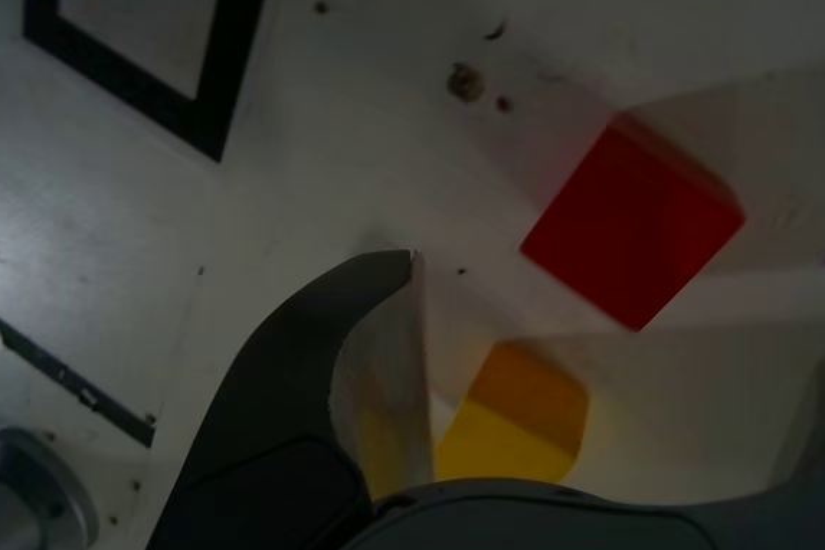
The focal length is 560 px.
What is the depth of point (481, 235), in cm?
19.7
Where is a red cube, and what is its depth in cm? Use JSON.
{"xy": [632, 223], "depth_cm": 13.9}
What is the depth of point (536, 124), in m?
0.175
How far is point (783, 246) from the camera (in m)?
0.163
